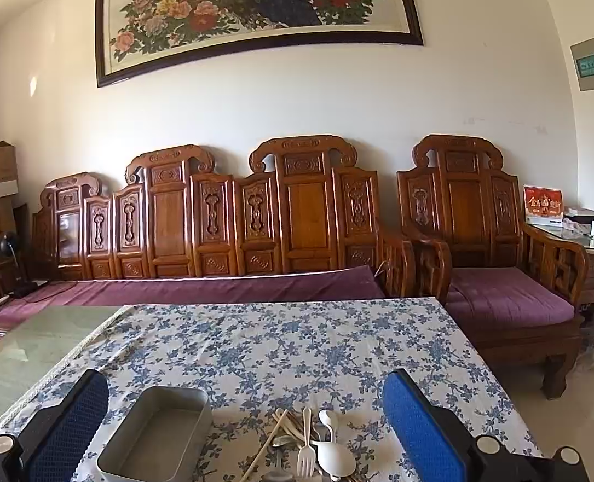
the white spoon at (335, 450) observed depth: 0.40 m
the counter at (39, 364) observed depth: 0.63 m
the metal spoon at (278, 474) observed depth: 0.39 m
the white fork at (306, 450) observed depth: 0.41 m
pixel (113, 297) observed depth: 1.38 m
